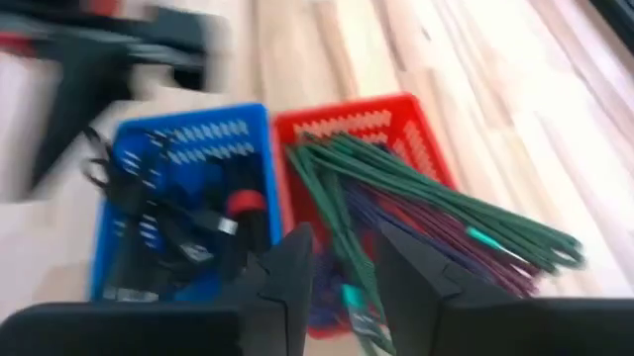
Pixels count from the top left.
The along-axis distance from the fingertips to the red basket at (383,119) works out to 16 cm.
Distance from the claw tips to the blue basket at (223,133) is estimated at 17 cm.
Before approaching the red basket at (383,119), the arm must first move 4 cm right and 1 cm up.
